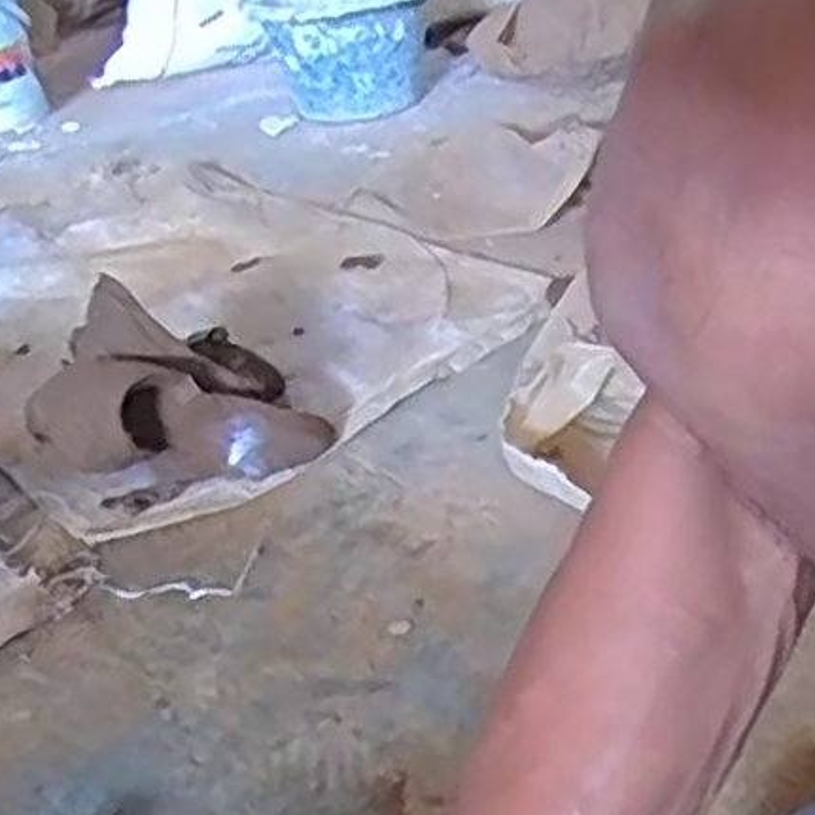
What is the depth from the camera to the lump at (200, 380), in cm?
85.8
